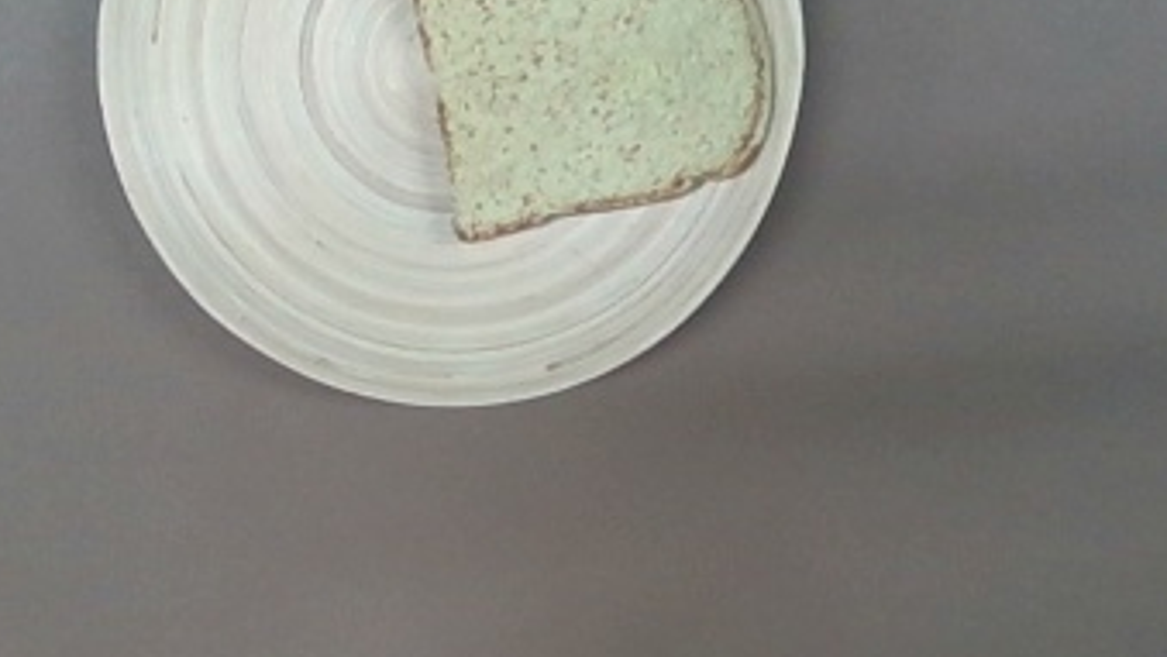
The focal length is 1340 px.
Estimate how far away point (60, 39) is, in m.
0.619
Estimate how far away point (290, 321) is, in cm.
60.3
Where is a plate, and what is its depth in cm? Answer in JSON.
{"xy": [342, 128], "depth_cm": 60.9}
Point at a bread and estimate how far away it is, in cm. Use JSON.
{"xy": [597, 91], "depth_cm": 57.3}
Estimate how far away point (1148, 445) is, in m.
0.630
